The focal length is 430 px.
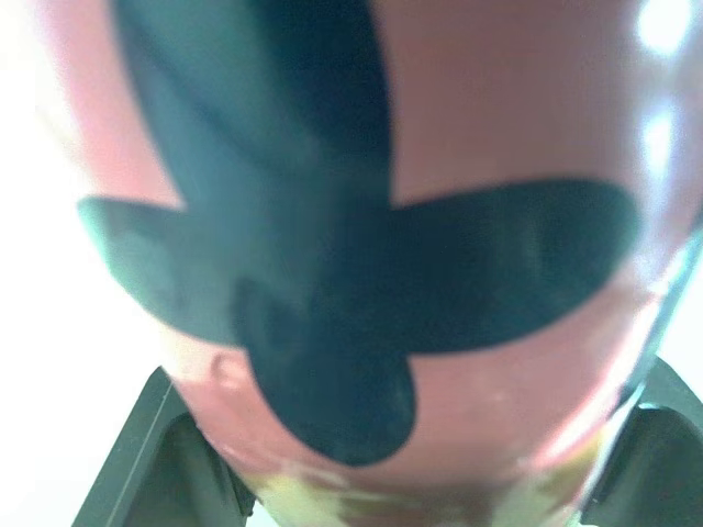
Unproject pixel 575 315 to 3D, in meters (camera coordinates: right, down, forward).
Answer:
(0.034, 0.008, 0.066)

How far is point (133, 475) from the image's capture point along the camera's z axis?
0.06 m

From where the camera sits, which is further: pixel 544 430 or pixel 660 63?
pixel 544 430

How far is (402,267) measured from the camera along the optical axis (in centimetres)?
6.1

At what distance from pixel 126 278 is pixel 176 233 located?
18mm

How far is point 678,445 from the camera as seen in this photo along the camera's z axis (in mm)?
71

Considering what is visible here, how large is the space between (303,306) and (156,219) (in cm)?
2.6

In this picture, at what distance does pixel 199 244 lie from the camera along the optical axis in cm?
6.4

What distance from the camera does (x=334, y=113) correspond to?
0.173 feet

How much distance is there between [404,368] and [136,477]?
43 mm

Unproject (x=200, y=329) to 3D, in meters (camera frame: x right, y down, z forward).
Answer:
(-0.026, 0.012, 0.073)

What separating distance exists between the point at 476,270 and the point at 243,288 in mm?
34

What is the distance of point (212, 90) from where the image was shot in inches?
2.13

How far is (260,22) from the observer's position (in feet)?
0.16

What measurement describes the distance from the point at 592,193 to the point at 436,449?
5.0 cm

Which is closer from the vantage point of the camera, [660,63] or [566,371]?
[660,63]

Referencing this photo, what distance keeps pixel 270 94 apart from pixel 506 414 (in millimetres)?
63

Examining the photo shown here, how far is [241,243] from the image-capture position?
0.205 feet

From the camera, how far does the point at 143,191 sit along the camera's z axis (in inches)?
2.48

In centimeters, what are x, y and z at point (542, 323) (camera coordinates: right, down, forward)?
(2.9, 0.9, 6.5)

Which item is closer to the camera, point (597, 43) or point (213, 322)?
point (597, 43)
